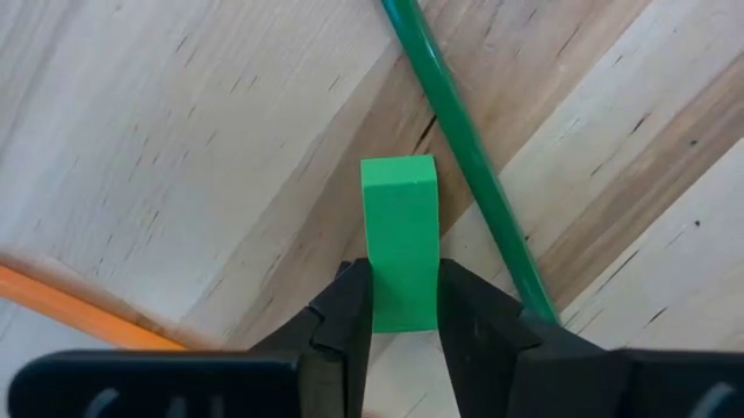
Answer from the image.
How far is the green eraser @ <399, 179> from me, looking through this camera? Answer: ~9.2 centimeters
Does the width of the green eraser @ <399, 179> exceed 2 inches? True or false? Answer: false
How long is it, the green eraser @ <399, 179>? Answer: ~4.8 centimeters
